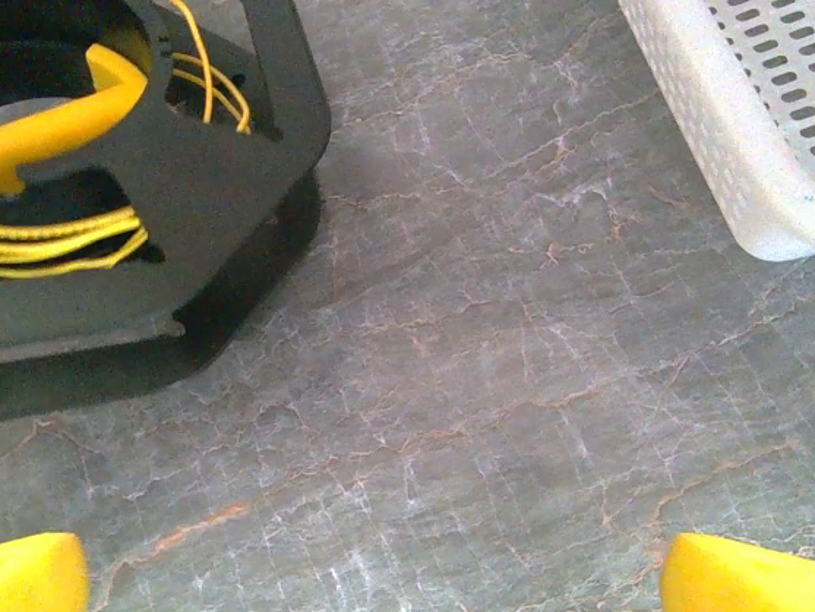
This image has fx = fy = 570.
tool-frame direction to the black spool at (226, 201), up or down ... up
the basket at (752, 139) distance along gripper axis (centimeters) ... 9.9
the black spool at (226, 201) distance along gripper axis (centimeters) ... 15.0
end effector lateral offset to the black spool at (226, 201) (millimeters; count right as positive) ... -56
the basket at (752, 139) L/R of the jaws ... right
